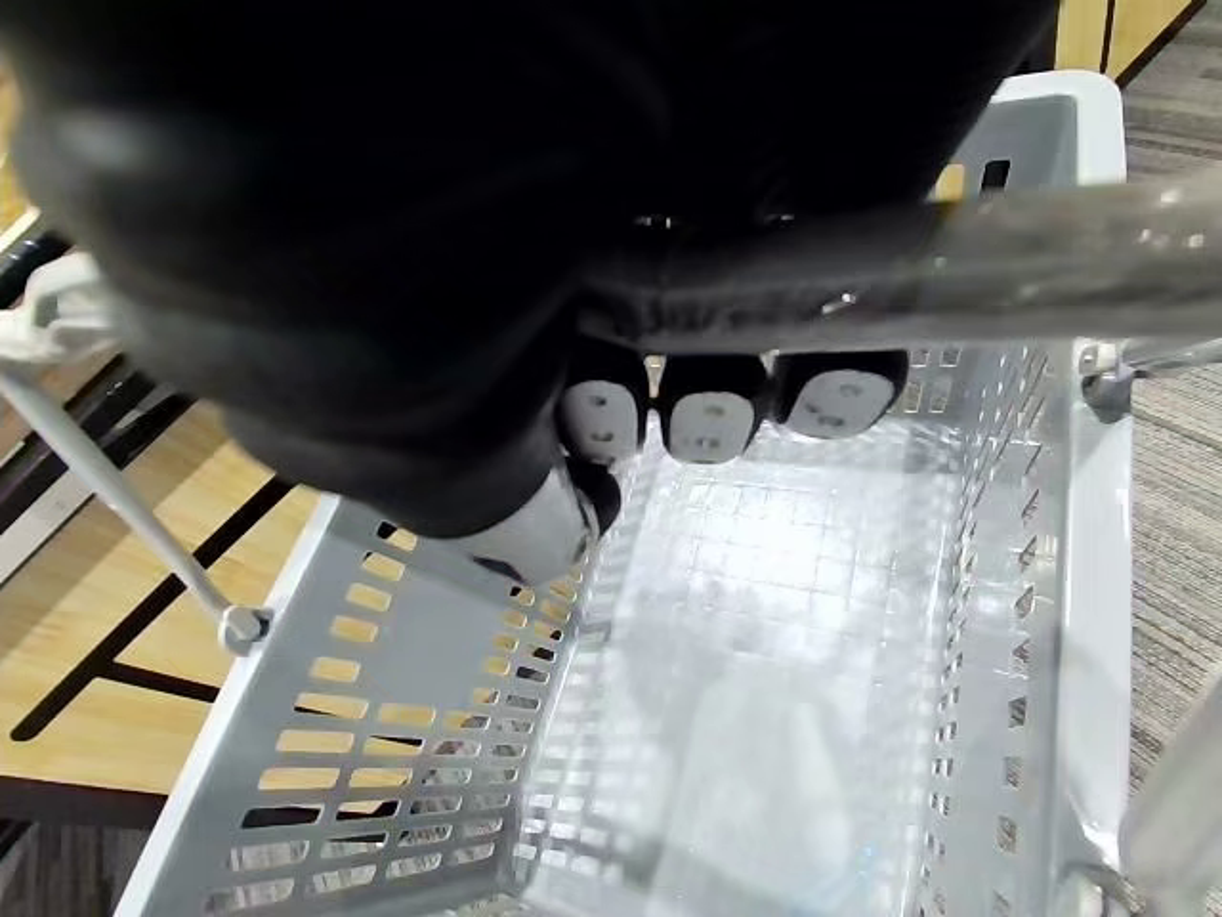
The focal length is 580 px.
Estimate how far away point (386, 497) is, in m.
0.078
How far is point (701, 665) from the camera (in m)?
0.343
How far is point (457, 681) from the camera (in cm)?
29.1
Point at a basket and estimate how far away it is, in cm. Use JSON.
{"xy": [825, 686], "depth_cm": 31.5}
